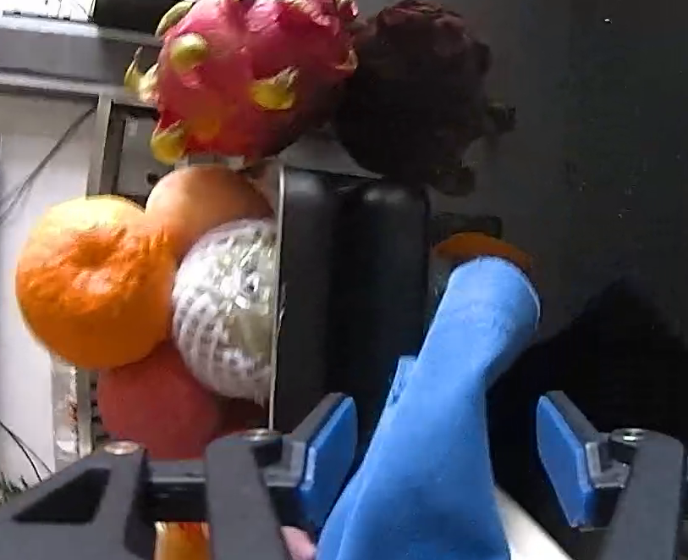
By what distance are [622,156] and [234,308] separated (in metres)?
0.19

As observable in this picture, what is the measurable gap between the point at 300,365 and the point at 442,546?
16.6 centimetres

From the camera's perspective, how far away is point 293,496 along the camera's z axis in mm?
89

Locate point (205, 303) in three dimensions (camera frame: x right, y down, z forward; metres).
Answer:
(-0.066, 0.011, 0.292)

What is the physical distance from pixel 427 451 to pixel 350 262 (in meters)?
0.17

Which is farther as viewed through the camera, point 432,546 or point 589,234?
point 589,234

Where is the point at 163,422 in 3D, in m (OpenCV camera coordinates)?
(-0.099, 0.076, 0.322)

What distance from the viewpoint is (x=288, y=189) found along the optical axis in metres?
0.30

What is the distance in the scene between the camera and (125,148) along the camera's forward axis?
80.97 inches

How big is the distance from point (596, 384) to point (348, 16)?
227mm

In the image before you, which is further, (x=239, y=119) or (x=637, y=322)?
(x=239, y=119)

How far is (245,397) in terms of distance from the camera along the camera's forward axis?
0.33 metres

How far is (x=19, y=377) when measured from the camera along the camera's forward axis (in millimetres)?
2104

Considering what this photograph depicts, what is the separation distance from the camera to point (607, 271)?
6.34 inches

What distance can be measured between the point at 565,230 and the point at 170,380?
22.4 cm

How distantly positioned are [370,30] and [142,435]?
0.798ft

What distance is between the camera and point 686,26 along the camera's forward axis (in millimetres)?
133

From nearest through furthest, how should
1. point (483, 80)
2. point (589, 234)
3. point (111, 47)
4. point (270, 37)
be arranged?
point (589, 234) → point (483, 80) → point (270, 37) → point (111, 47)

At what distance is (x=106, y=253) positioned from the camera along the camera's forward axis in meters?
0.29

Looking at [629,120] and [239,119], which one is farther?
[239,119]

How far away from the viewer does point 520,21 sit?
19.6cm

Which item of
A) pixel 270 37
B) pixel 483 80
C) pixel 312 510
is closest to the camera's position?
pixel 312 510

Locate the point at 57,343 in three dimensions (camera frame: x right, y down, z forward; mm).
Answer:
(-150, 33, 299)
